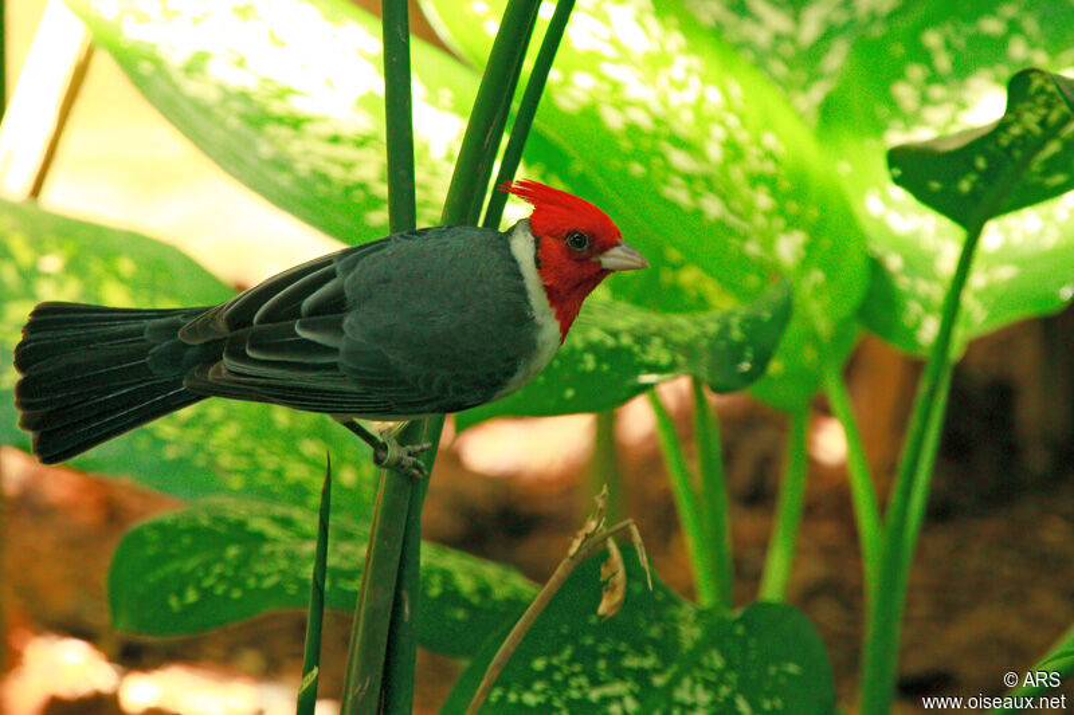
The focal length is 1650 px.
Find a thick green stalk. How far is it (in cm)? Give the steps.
Location: (909, 503)
Edges: (865, 712), (986, 213)
Size in the image = sqrt((986 - 865)**2 + (712 - 213)**2) = 513 px
Real size ~ 19.6 cm
Distance = focal length * real size / size in the image = 1650 * 19.6 / 513 = 63.0 cm
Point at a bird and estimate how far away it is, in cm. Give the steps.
Location: (332, 330)
Edges: (15, 400), (643, 266)
Size in the image = sqrt((643 - 15)**2 + (400 - 266)**2) = 642 px
Real size ~ 16.4 cm
Distance = focal length * real size / size in the image = 1650 * 16.4 / 642 = 42.1 cm
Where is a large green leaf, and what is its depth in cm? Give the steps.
Location: (278, 576)
Edges: (113, 560), (532, 596)
Size in the image = sqrt((532 - 113)**2 + (596 - 560)**2) = 421 px
Real size ~ 15.5 cm
Distance = focal length * real size / size in the image = 1650 * 15.5 / 421 = 60.7 cm
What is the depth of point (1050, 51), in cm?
64.0
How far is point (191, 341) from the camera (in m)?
0.415
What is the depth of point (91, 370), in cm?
41.2
